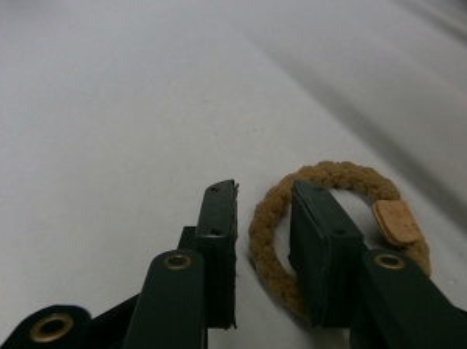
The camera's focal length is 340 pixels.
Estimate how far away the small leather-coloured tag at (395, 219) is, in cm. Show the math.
Real span ≈ 1.4 cm
Endpoints: (386, 200), (407, 242)
Apparent span = √((407 - 386)² + (242 - 200)²) = 47 px
Depth = focal length · real span / apparent span = 340 · 1.4 / 47 = 10.1 cm
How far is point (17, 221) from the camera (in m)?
0.135
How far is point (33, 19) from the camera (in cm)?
20.2
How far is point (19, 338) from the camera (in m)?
0.053
